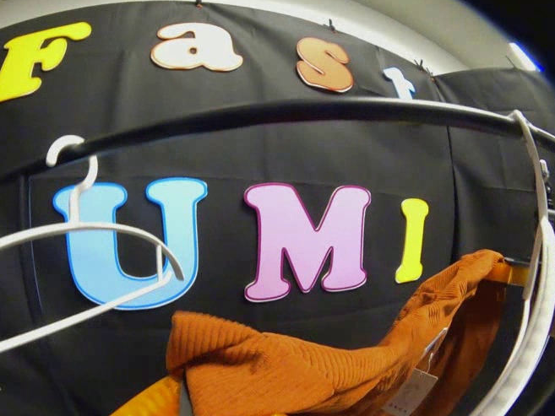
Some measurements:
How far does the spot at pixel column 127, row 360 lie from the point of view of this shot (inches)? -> 17.4 in.
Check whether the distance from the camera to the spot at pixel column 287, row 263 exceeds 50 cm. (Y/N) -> Y.
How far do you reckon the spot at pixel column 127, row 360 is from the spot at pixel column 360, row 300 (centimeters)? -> 63.8 cm.
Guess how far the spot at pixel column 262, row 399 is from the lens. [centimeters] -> 8.8 cm.
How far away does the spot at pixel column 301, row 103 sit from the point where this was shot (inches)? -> 6.3 in.
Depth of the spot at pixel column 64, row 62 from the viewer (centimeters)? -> 43.6 cm.
